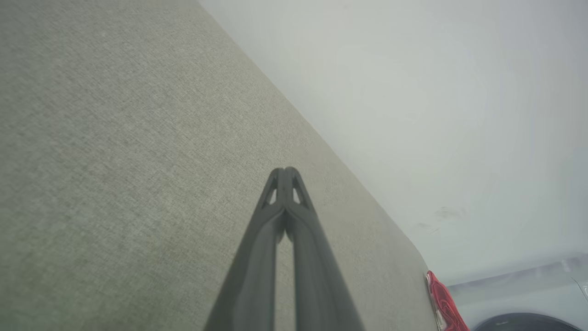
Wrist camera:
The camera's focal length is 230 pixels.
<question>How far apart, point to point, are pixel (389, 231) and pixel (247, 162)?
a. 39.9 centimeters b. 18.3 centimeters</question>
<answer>a</answer>
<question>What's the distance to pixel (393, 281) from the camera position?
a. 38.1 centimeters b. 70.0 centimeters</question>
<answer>a</answer>
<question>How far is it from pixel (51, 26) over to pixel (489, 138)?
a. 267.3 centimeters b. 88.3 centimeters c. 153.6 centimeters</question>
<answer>b</answer>
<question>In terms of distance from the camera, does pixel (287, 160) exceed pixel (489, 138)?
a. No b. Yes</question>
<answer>a</answer>
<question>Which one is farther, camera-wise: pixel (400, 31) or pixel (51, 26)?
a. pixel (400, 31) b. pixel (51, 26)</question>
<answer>a</answer>
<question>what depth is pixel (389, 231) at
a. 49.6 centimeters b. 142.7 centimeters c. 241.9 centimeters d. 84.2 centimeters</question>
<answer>a</answer>
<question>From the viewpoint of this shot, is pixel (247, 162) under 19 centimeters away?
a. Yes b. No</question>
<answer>b</answer>
